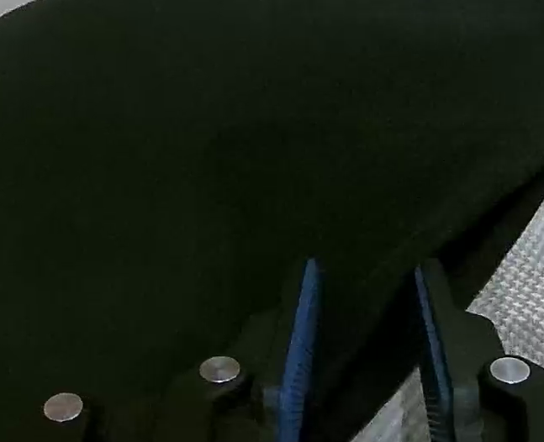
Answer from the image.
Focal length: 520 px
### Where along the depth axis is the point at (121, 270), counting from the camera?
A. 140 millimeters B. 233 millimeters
A

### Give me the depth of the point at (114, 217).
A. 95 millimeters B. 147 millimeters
B

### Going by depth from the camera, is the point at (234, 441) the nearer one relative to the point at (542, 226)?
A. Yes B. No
A

